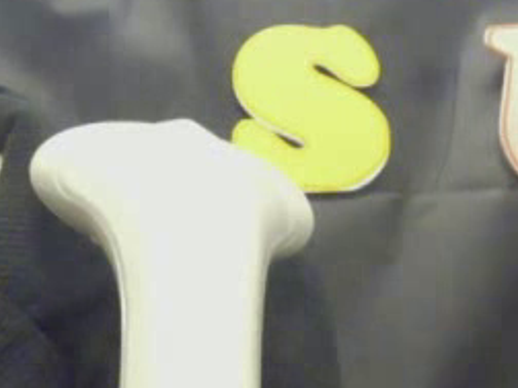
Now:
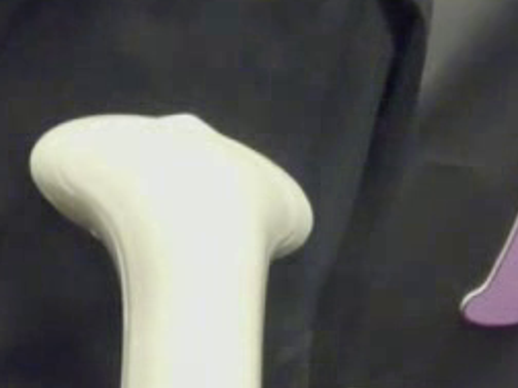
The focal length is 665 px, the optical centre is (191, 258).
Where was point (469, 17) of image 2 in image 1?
[451, 327]
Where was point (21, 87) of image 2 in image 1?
out of view
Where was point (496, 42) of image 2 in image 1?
[482, 346]
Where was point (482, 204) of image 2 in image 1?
out of view
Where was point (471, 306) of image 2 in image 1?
out of view
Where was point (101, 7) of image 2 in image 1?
out of view
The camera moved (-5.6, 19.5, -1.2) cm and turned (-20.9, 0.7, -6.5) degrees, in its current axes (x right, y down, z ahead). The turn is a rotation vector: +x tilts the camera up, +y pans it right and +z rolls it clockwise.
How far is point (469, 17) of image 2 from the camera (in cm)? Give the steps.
Same point in image 1: (451, 327)
Lens distortion: too large to triangulate
Estimated depth: about 72.8 cm
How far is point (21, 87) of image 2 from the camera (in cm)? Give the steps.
Same point in image 1: out of view, so can't triangulate
Estimated depth: about 25.5 cm
